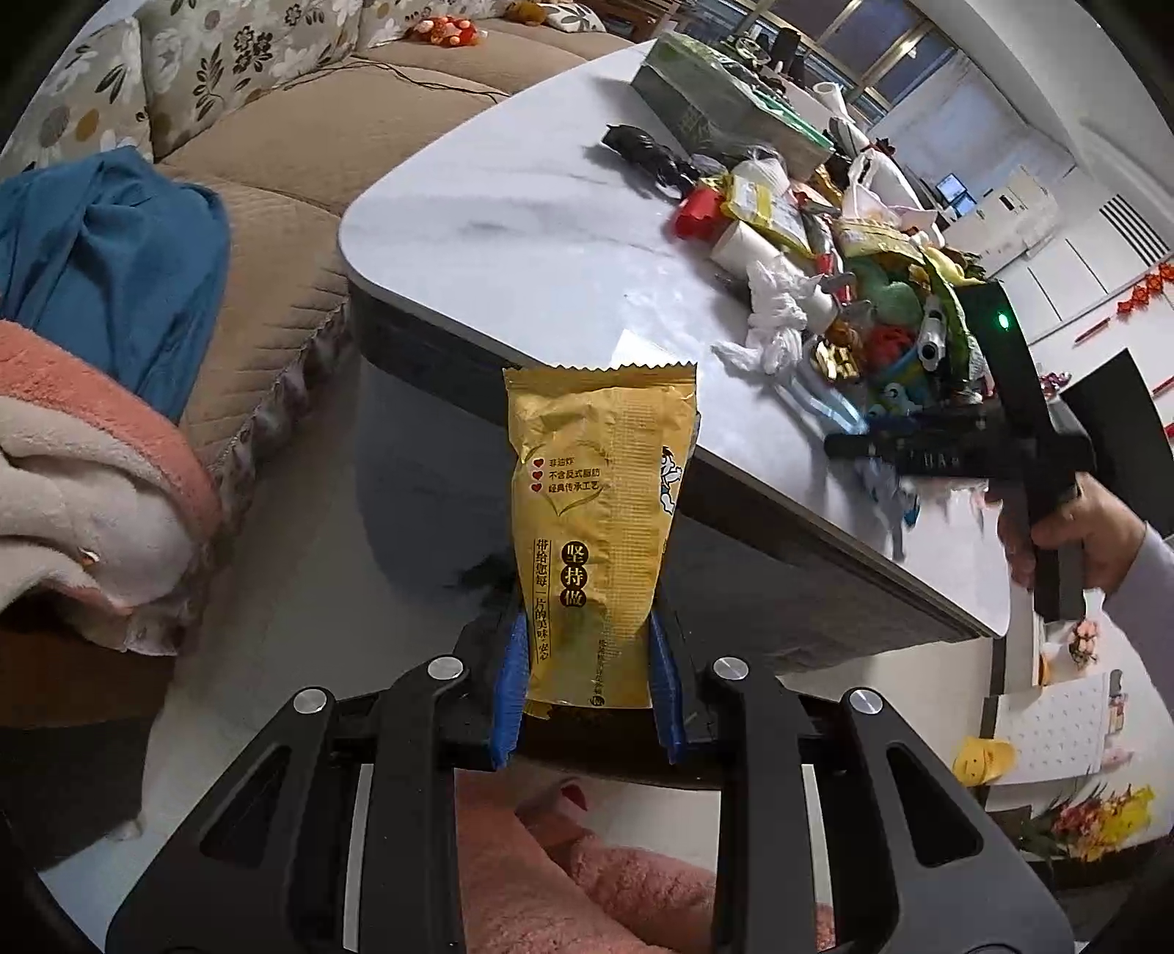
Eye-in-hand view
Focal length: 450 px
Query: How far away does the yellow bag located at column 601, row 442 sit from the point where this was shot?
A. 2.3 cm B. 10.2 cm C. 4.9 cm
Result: B
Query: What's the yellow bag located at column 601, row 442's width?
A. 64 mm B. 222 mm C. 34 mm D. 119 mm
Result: C
